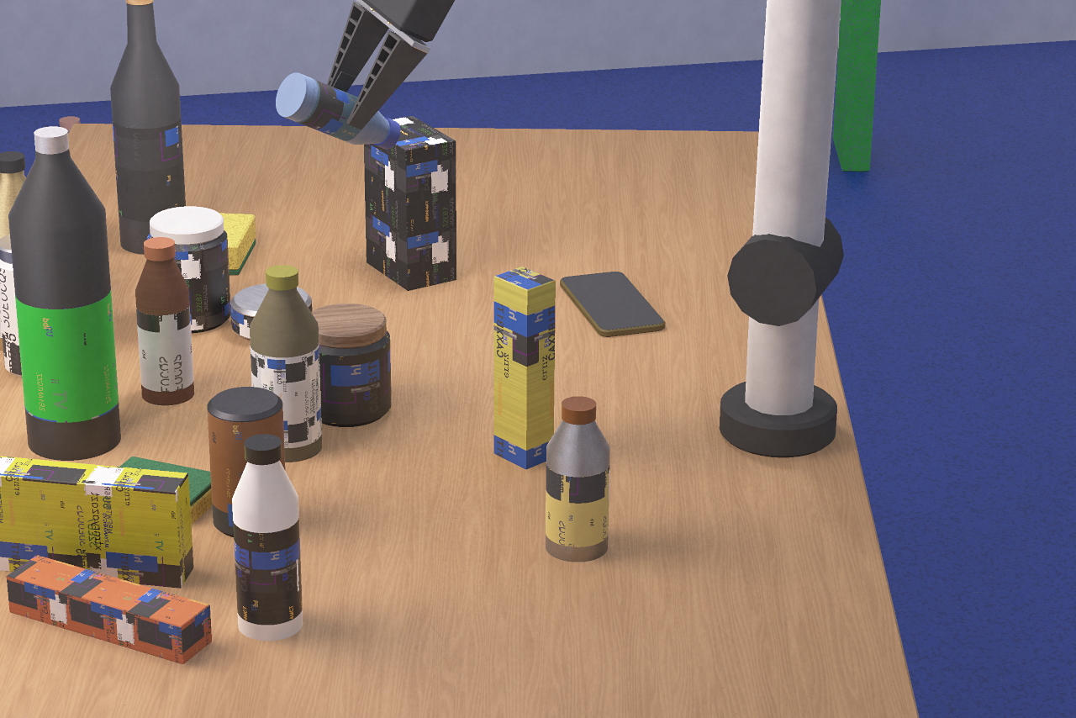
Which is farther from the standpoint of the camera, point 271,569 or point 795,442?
point 795,442

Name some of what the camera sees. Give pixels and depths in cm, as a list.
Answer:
- box (110, 609): 203.4 cm
- bottle (289, 361): 230.6 cm

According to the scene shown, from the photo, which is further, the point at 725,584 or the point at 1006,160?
the point at 1006,160

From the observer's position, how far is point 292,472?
2330mm

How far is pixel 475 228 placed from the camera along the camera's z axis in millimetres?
2898

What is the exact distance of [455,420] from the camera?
7.984 ft

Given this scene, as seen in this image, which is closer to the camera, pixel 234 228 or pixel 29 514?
pixel 29 514

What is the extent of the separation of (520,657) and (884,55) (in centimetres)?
449.5

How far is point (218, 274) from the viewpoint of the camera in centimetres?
260.4

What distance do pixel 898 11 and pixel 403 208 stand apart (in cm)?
383.4

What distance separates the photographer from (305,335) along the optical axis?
2.31 metres

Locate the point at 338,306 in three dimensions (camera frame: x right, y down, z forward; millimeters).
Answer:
(-195, -51, 2438)

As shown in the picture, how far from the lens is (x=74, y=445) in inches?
92.23

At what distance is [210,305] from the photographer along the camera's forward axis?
260.8 centimetres

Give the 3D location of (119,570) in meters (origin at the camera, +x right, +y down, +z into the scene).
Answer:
(-0.358, 0.181, 2.134)

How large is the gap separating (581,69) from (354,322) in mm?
3851

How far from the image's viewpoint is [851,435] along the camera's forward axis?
2.41m

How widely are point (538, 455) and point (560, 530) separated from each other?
0.602ft
